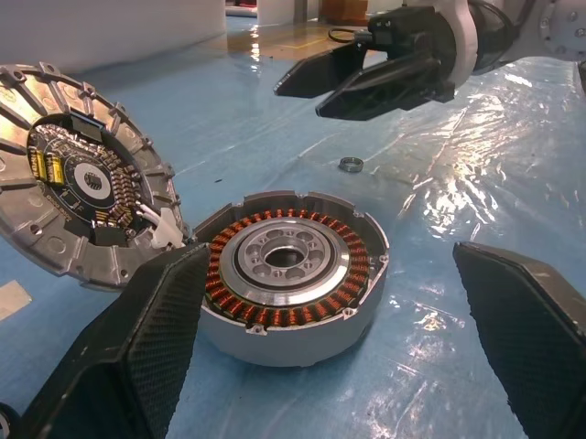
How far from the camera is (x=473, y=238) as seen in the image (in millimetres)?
232

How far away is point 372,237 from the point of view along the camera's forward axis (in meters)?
0.173

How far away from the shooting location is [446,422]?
139 mm

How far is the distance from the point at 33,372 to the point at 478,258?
0.180m

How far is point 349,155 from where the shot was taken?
1.081 feet

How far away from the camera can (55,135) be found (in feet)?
0.421

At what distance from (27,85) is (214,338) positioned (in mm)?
113

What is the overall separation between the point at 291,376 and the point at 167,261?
9.5cm

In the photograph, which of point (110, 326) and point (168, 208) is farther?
point (168, 208)

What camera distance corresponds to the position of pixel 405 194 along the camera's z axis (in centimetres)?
27.5

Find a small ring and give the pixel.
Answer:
(352, 163)

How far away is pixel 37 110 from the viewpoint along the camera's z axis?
120mm

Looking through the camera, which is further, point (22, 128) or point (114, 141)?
point (114, 141)

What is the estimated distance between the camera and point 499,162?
0.321m

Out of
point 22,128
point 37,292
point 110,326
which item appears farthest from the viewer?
point 37,292

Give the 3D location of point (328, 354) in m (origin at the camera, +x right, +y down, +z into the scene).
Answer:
(0.014, 0.052, 0.144)

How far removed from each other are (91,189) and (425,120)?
0.369 m

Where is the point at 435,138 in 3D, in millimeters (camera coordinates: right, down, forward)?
(143, -86, 362)
